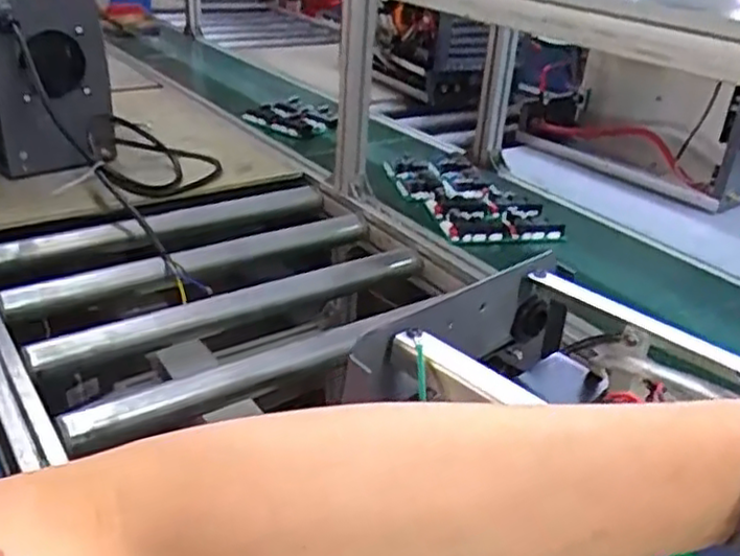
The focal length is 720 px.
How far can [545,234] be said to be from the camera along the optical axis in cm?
117.5

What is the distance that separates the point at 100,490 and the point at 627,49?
731 mm

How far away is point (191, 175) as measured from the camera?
1.327m

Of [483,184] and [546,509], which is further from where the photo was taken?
[483,184]

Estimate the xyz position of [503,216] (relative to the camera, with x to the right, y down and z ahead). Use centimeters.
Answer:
(22.7, -10.4, 123.0)

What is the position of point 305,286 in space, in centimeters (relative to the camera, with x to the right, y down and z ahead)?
(-9.4, 1.3, 105.9)

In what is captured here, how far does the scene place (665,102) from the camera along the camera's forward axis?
154.7 cm

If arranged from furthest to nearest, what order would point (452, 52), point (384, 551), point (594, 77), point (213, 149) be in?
point (452, 52), point (594, 77), point (213, 149), point (384, 551)

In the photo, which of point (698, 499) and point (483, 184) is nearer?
point (698, 499)

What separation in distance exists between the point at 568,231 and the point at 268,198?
0.537 m

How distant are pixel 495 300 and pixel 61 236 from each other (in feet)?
2.999

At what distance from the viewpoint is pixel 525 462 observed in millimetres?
221

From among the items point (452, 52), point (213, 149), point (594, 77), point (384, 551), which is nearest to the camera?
point (384, 551)

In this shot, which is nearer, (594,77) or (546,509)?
(546,509)

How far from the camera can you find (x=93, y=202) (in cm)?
118.3

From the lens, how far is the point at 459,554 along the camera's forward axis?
22.6 centimetres

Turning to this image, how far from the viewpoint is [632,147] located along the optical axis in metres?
1.601

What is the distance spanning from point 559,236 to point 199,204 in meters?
0.621

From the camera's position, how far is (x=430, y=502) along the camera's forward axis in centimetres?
22.1

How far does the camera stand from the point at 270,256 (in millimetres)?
1192

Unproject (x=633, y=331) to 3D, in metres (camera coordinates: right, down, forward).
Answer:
(0.139, 0.028, 0.381)

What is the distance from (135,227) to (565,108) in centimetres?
99.6

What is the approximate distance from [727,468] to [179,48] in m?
2.242
